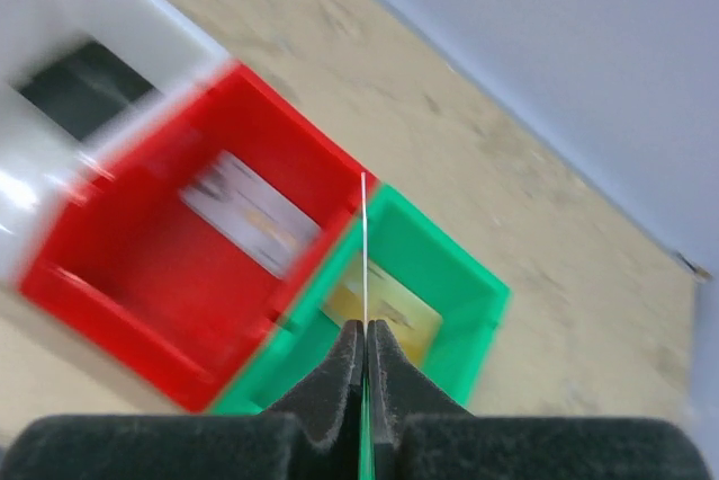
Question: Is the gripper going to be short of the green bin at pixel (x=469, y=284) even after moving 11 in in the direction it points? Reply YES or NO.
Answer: NO

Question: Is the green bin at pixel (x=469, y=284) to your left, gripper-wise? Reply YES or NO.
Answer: NO

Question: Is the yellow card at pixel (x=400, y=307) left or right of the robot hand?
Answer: right

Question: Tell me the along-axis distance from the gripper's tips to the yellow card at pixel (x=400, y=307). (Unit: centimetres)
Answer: 13.7

